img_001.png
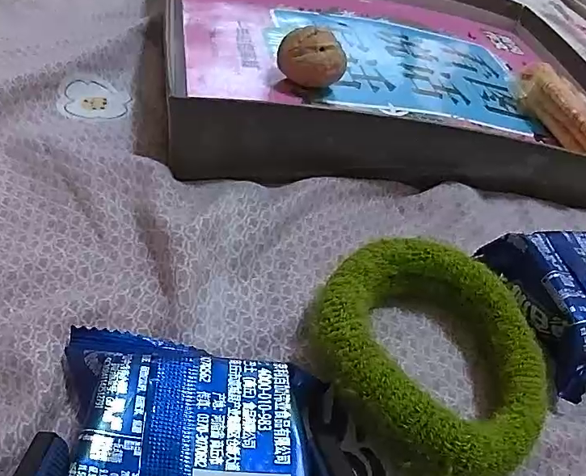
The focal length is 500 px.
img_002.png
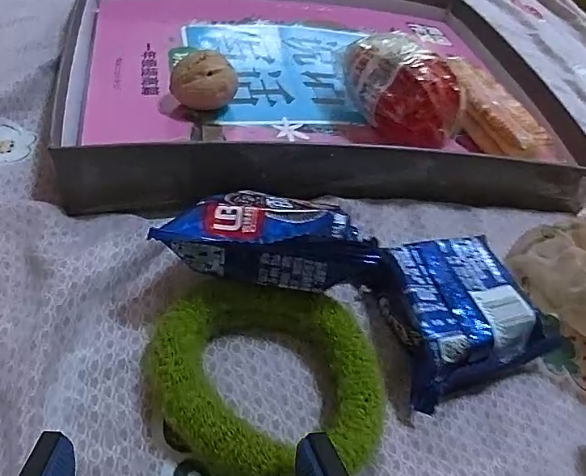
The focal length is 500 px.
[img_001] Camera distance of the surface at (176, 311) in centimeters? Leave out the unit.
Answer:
14.0
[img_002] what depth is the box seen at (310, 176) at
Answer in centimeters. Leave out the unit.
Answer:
21.6
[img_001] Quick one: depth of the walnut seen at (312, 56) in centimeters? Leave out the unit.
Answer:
22.8
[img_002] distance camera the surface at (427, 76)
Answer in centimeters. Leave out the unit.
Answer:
23.4
